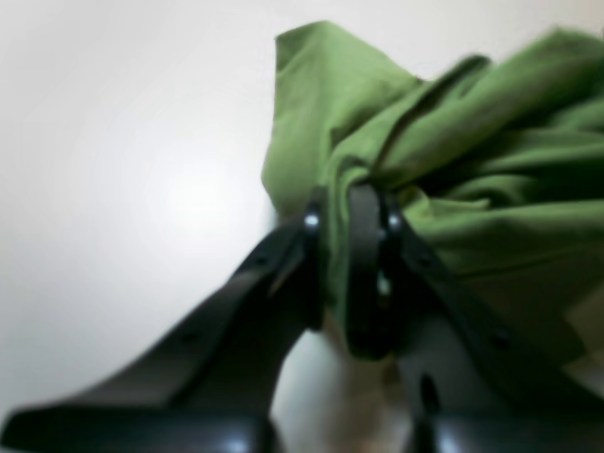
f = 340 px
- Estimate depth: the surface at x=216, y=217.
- It's 19.6 cm away.
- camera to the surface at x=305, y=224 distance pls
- 10.1 cm, roughly.
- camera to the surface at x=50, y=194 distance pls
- 19.1 cm.
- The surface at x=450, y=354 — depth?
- 6.3 cm.
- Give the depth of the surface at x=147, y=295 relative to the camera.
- It's roughly 17.5 cm from the lens.
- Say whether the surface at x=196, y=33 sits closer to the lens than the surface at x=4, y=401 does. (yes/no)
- No.
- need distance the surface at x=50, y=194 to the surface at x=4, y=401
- The distance is about 9.6 cm.
